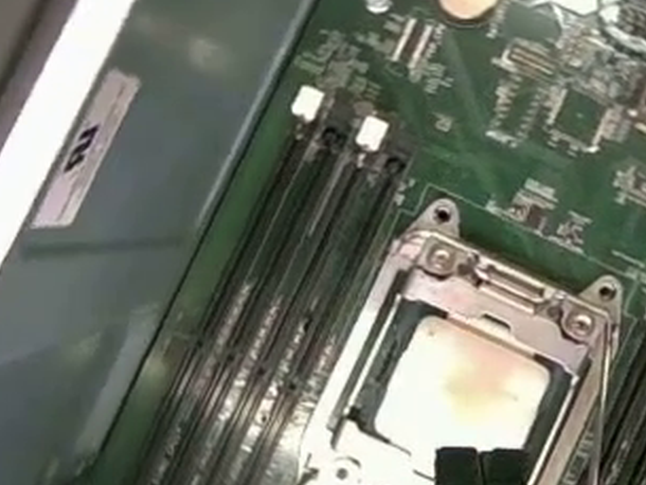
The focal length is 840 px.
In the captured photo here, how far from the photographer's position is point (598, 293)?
0.826 feet

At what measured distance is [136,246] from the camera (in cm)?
21.2

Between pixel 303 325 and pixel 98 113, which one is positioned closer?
pixel 98 113

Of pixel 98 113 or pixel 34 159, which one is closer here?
pixel 34 159

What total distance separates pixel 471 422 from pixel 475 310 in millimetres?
33

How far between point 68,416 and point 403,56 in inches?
5.46

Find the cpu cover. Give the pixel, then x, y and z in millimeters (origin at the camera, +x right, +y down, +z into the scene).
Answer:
[579, 320], at (77, 23, 247)

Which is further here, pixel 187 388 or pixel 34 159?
pixel 187 388

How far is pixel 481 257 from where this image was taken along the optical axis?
25.0 cm

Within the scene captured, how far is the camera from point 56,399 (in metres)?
0.216

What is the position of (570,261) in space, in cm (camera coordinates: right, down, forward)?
(7.6, 0.6, 25.4)

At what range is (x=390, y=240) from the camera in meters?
0.258

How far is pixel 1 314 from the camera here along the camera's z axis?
6.08 inches

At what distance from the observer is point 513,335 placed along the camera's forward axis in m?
0.248

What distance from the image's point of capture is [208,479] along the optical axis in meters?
0.264

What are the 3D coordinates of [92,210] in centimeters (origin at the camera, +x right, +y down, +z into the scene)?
(-4.4, -0.7, 16.9)

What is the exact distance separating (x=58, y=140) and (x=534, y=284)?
0.169 meters

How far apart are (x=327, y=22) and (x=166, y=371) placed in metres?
0.117
